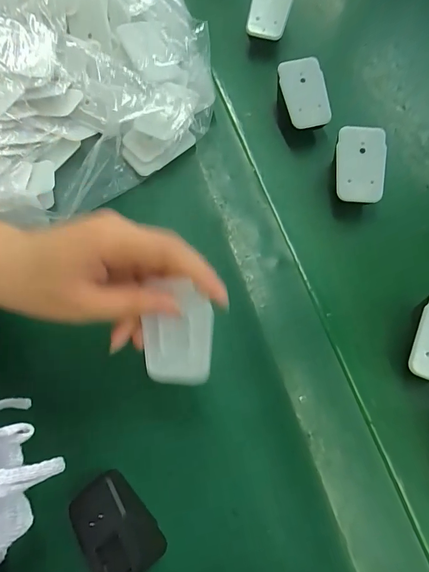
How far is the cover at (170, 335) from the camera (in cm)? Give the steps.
Edges: (177, 277), (177, 384)
Actual span: about 6.8 cm
Span in pixels = 384 - 277 = 107 px
Focal length: about 350 px
Depth = focal length * actual span / span in pixels = 350 * 6.8 / 107 = 22.2 cm
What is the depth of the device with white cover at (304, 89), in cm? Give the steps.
Edges: (296, 59), (311, 128)
Actual span: about 6.8 cm
Span in pixels = sqrt((311 - 296)^2 + (128 - 59)^2) = 71 px
Depth = focal length * actual span / span in pixels = 350 * 6.8 / 71 = 33.5 cm
